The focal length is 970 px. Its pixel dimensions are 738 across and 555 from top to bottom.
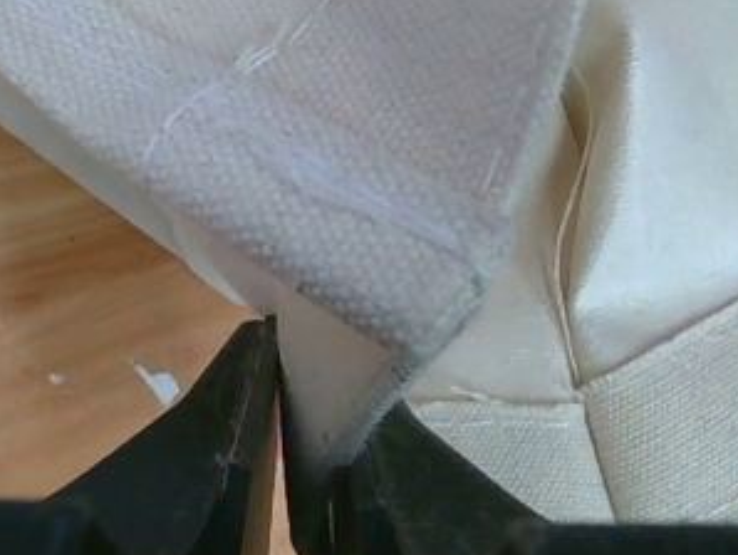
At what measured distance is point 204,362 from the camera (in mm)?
272

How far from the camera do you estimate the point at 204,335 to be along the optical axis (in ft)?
0.89

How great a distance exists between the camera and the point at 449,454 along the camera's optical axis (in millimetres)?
98

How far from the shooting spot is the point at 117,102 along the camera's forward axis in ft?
0.28

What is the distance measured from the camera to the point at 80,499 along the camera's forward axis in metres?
0.08

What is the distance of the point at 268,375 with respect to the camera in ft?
0.40

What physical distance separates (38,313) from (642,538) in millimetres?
239

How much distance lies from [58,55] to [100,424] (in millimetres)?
192

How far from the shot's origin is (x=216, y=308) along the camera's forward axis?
0.27 metres

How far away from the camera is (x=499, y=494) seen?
0.290 feet

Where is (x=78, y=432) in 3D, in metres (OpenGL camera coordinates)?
(-0.079, -0.042, -0.259)

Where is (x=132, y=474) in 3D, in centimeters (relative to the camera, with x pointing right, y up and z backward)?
(-2.2, -1.8, -8.8)

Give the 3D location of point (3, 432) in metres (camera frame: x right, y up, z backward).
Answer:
(-0.097, -0.041, -0.251)

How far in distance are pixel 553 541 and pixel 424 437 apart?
0.221 feet

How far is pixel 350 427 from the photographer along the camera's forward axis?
0.337ft
